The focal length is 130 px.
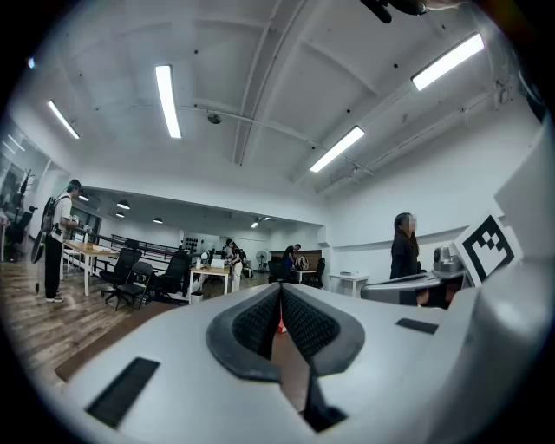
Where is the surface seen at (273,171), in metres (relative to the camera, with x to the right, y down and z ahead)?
(-0.128, -1.379, 3.439)

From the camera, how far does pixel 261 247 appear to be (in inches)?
217.72

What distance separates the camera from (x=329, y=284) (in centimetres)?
314.9

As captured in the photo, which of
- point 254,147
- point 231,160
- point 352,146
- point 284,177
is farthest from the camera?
point 284,177

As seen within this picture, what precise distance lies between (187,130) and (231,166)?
131.3cm

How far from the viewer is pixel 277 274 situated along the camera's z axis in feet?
11.329

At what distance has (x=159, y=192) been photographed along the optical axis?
226.2 centimetres

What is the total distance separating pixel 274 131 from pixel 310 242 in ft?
12.157

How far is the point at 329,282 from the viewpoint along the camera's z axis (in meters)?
3.304

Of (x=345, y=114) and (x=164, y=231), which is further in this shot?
(x=164, y=231)

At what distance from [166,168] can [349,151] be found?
409.7cm

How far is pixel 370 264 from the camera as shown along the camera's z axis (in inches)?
97.91

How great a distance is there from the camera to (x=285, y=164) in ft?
10.312

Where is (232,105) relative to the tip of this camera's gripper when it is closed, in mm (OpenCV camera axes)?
(-791, -2065, 1641)

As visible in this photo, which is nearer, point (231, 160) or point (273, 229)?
point (231, 160)

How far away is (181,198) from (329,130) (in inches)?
129.56

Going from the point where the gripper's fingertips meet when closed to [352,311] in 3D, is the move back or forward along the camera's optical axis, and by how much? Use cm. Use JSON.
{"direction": "back", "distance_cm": 5.4}

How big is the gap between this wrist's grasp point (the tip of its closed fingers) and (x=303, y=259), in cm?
409.8

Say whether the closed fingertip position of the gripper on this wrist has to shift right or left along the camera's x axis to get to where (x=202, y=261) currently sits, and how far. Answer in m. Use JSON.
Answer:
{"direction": "left", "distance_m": 1.596}

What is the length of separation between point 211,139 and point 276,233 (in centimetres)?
424.4

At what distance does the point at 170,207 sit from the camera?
4352 mm

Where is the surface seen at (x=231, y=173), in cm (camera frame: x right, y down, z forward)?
(-114.8, -118.8, 298.2)

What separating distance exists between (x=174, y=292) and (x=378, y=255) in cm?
394.3

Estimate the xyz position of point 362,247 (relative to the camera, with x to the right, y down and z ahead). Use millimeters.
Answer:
(1975, 612, 2757)

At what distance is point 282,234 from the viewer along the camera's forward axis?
5627mm

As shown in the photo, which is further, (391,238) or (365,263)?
(365,263)

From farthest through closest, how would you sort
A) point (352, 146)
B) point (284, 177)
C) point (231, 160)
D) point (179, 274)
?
point (284, 177) > point (231, 160) > point (352, 146) > point (179, 274)
